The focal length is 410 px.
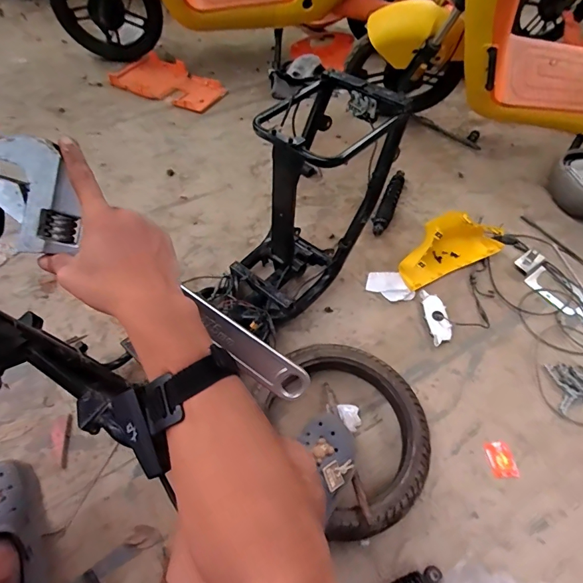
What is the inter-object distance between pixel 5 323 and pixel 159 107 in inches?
42.57

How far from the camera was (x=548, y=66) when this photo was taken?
1.261m

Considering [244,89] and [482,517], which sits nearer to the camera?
[482,517]

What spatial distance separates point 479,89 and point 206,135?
33.72 inches

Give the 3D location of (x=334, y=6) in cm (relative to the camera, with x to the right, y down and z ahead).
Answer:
(16.4, -107.4, 155.8)

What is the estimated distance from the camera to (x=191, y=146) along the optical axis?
134.9 cm

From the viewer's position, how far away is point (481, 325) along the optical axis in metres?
1.021

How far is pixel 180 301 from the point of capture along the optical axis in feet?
1.089

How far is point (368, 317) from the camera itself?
1023 mm

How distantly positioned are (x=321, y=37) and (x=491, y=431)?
1562 millimetres

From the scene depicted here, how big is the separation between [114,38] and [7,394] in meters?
1.244

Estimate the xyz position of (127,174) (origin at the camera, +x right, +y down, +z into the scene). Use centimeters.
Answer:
(-48.0, -34.2, 121.3)

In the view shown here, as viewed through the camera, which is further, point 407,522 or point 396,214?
point 396,214

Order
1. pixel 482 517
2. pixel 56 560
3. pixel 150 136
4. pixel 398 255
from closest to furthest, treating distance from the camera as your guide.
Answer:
pixel 56 560, pixel 482 517, pixel 398 255, pixel 150 136

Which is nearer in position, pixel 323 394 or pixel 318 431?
pixel 318 431

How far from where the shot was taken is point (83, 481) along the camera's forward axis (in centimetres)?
77.3

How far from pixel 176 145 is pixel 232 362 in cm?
119.5

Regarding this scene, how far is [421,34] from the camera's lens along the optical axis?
1179mm

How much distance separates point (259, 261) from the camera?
107.8cm

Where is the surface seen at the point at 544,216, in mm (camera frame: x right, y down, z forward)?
(770, -229, 1257)

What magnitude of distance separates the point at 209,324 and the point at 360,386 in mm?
604

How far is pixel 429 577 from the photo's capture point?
0.689 m

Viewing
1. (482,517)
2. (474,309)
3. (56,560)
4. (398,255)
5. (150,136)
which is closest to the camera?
(56,560)
